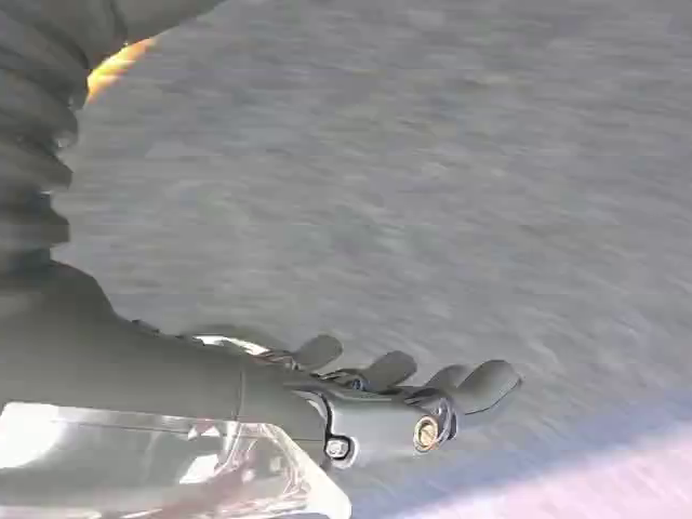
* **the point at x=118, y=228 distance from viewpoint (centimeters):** 86.3
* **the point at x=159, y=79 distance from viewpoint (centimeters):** 76.6
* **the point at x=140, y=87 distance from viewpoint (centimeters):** 77.6
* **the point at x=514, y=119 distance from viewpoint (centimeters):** 66.9
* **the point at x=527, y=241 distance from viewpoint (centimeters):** 71.6
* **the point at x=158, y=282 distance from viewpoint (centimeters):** 88.1
